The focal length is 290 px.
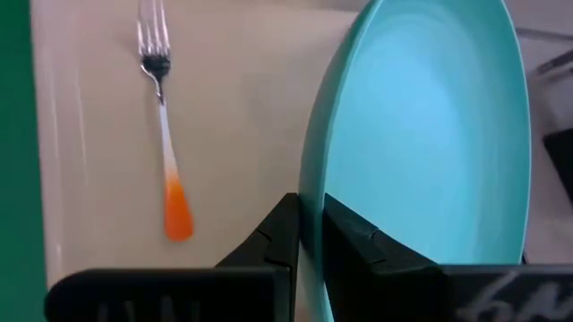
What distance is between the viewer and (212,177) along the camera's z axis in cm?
24.3

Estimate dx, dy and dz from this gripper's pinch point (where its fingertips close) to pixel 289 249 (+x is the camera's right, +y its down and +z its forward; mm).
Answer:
(-9, 2, -43)

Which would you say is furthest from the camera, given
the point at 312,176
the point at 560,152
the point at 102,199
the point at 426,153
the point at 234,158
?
the point at 560,152

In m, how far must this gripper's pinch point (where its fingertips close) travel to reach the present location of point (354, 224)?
0.032

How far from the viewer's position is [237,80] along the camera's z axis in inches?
11.02

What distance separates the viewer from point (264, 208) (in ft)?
0.823

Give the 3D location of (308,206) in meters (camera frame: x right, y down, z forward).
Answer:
(0.007, 0.015, 0.092)

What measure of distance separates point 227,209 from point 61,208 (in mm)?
114

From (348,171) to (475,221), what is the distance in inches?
4.76

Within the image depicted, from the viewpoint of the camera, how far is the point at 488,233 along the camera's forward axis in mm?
198

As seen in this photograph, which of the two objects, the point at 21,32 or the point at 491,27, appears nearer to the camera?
the point at 491,27

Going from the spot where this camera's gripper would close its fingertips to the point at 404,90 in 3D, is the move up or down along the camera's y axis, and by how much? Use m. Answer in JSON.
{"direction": "up", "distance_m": 0.055}

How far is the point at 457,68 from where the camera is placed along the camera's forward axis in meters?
0.177

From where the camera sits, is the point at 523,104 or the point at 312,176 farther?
the point at 523,104

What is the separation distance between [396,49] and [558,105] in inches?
104.39

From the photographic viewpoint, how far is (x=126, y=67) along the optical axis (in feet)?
0.804

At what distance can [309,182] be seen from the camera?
9.5cm

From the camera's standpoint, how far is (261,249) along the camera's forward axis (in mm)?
65

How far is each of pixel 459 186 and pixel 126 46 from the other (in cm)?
28.2

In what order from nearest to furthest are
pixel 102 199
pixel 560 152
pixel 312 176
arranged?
pixel 312 176
pixel 102 199
pixel 560 152

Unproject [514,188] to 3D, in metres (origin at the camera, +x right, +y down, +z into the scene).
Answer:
(0.160, 0.021, 0.201)

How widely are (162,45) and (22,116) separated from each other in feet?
0.393

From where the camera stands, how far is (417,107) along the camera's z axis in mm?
164

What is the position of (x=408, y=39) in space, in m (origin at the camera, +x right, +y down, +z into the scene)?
(0.064, -0.062, 0.150)

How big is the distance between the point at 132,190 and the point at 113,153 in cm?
3.2

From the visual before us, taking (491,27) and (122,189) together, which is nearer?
(491,27)

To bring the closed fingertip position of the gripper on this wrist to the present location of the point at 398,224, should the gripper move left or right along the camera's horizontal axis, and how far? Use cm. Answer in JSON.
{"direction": "right", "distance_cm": 5.1}
